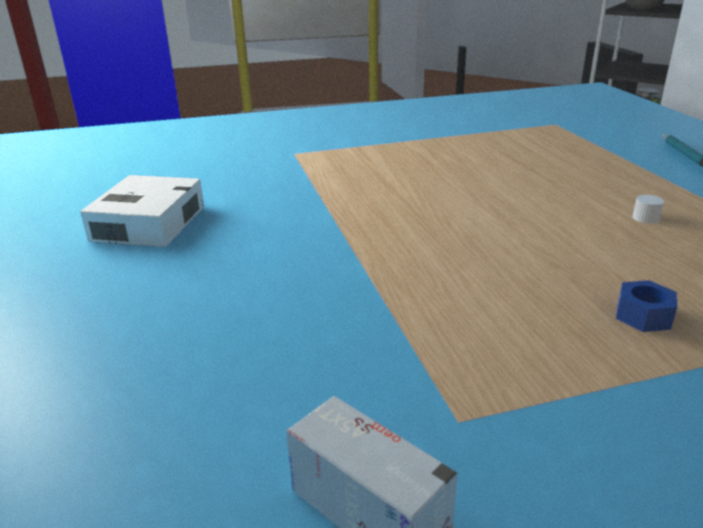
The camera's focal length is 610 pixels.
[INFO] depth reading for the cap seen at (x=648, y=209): 50.4 centimeters
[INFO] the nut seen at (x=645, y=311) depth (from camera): 37.1 centimeters
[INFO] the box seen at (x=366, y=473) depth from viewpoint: 23.9 centimeters
